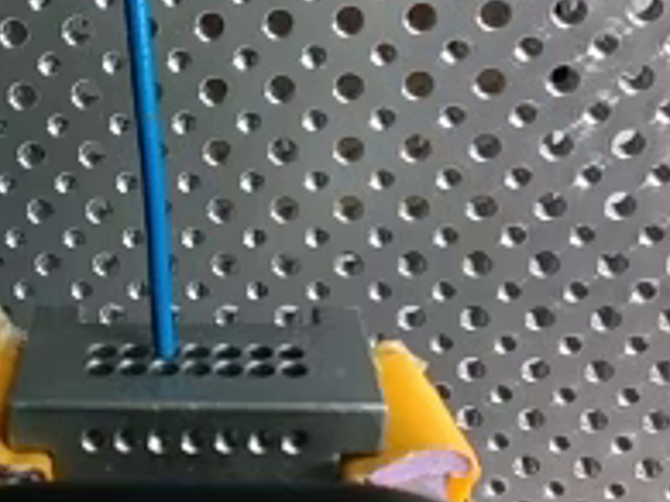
<question>Let me know the depth of the spot at pixel (53, 8). I need it in mm. Leave out the unit.</question>
<answer>296</answer>
<question>What's the depth to the spot at pixel (365, 249), in mm? Leave out the unit.</question>
<answer>334</answer>
<question>Can you tell if the spot at pixel (599, 338) is closer to the camera than the spot at pixel (101, 469)?</question>
<answer>no</answer>
<question>Under 700mm from the camera, the spot at pixel (166, 104)?</question>
<answer>yes</answer>
